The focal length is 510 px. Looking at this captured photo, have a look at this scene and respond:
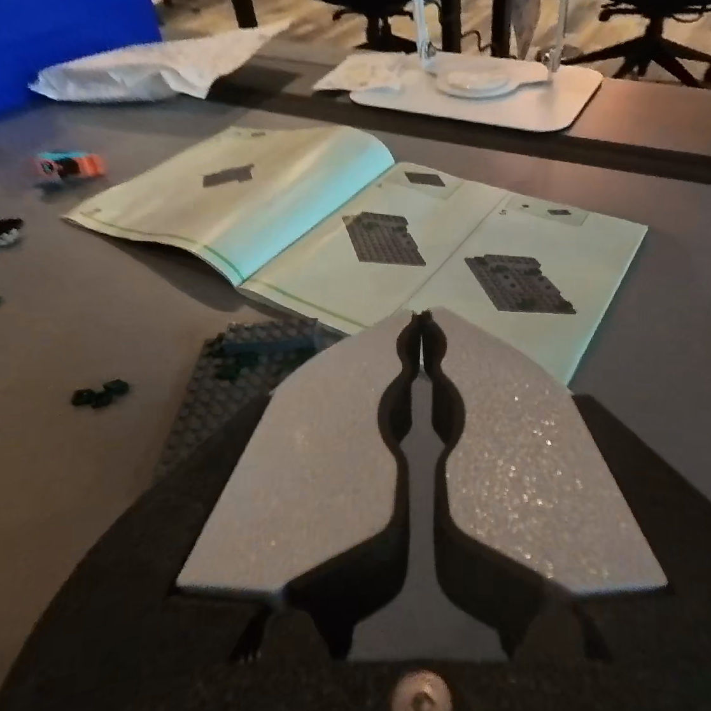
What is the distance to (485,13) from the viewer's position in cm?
320.7

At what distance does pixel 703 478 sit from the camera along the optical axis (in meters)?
0.193

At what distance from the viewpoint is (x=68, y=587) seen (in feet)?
0.230

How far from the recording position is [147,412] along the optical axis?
0.877 ft

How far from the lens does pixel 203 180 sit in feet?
1.368

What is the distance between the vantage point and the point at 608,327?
257 millimetres

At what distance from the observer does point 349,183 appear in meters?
0.378
